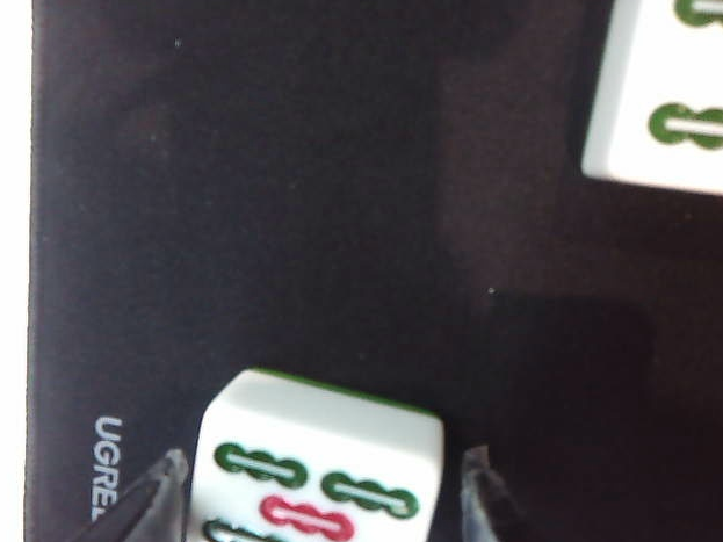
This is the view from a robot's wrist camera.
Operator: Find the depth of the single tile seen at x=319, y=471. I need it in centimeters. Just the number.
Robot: 9
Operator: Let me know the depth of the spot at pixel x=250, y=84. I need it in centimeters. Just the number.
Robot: 10
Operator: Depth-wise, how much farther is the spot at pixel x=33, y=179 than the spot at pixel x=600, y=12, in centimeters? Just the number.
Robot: 3
